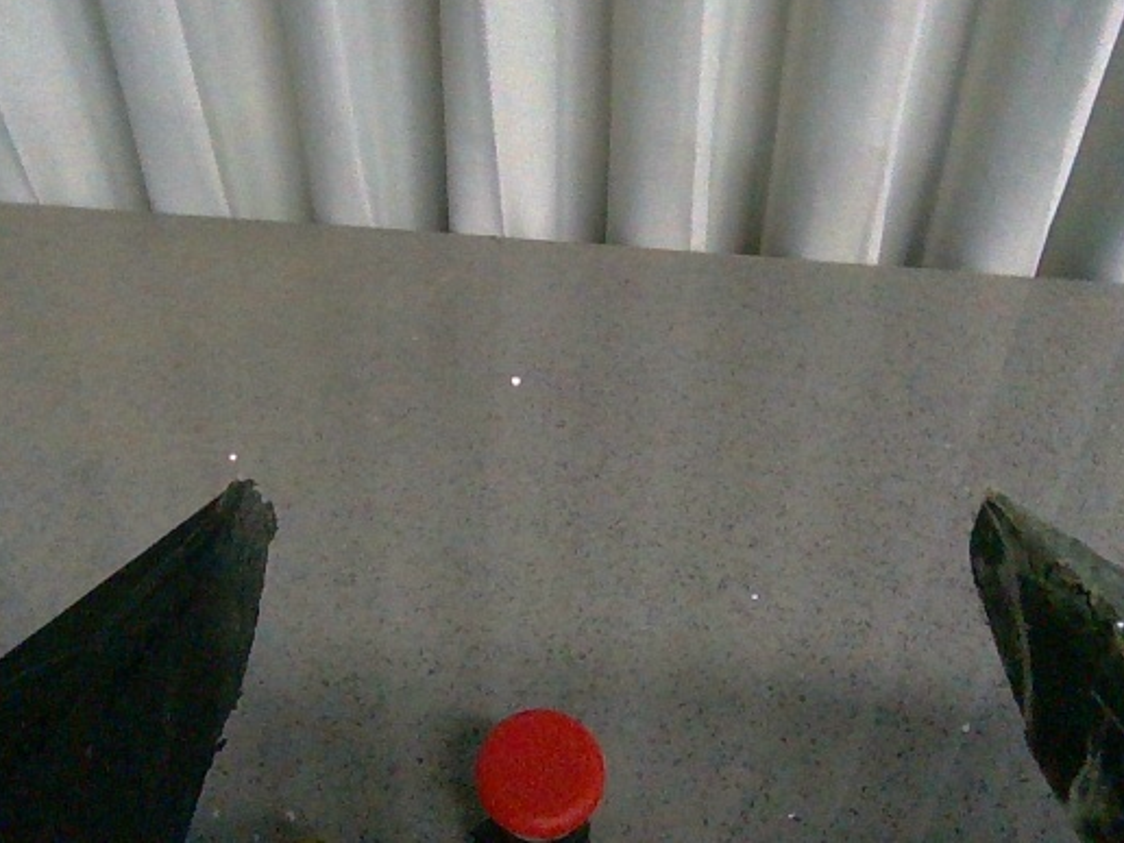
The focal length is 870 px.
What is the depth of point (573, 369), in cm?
56.5
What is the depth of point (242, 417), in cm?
51.9
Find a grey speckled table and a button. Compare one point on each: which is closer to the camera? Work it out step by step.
Grey speckled table: at (750, 384), depth ≈ 55.0 cm
Button: at (541, 774), depth ≈ 24.8 cm
Comparison: 24.8 < 55.0
Closer to the camera: button
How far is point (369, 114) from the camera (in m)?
0.675
